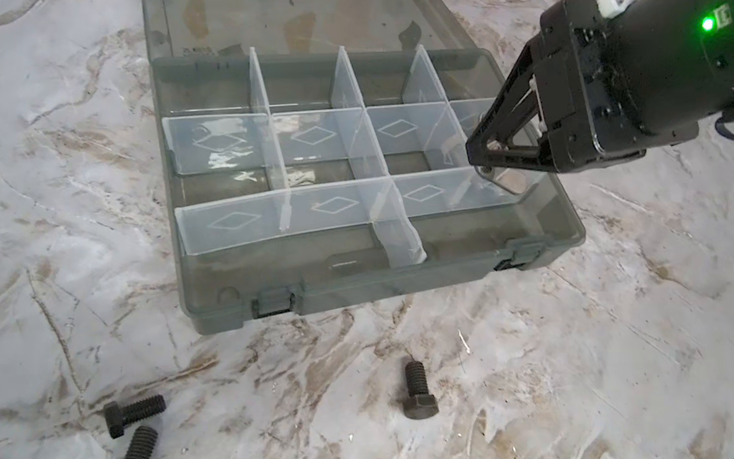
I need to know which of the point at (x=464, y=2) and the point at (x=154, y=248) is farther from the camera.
point at (x=464, y=2)
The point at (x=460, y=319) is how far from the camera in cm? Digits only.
34.4
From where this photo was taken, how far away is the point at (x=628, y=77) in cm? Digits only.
21.0
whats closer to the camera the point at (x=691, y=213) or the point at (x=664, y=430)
point at (x=664, y=430)
